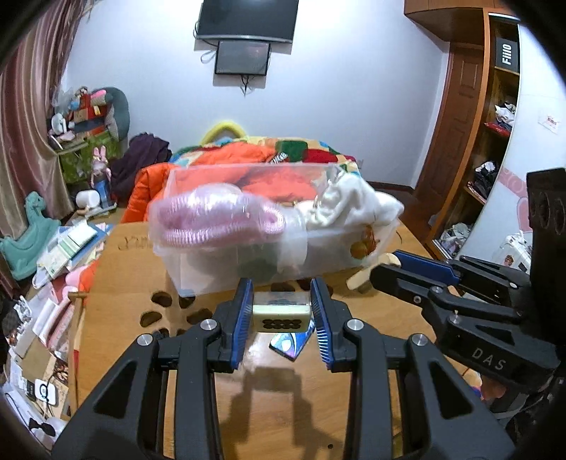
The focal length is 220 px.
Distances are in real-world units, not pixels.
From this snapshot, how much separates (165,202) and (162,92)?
71.12 inches

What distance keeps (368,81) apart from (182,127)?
5.491 feet

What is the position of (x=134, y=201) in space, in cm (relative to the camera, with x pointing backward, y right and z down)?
(-40.4, -33.6, -6.1)

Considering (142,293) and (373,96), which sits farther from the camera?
(373,96)

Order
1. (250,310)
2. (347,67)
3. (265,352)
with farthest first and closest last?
(347,67) > (265,352) > (250,310)

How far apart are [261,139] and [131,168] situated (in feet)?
2.210

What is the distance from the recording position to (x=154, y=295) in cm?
19.7

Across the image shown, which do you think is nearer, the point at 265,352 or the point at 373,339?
the point at 373,339

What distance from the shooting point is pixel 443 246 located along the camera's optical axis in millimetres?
1315

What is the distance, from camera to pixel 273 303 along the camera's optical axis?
114 mm

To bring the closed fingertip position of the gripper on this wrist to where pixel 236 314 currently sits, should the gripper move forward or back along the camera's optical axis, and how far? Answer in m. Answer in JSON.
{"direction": "back", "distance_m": 0.045}

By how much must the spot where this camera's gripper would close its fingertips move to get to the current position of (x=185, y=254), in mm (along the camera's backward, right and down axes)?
(-33, -79, -14)

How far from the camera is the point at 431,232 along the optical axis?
1392mm

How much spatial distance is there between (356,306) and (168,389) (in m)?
0.212

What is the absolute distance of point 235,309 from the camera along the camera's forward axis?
8.9cm

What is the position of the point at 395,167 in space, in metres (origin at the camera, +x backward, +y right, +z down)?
(-2.173, 1.275, -0.697)

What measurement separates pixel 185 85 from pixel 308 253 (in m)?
1.765

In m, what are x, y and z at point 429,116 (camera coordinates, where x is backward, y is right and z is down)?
(-1.801, 1.653, -1.263)

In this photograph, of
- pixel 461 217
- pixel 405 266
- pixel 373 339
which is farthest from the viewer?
pixel 461 217

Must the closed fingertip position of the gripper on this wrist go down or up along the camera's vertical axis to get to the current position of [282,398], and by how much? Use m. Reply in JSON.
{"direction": "down", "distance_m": 0.109}

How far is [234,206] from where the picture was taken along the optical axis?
0.122m

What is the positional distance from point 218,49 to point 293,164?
1.552m

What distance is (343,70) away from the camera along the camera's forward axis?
145.4 centimetres

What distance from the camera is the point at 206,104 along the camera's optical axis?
4.744ft

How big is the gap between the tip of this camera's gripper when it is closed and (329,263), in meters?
0.123

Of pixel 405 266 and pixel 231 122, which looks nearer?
pixel 405 266

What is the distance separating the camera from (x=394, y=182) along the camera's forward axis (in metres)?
2.309
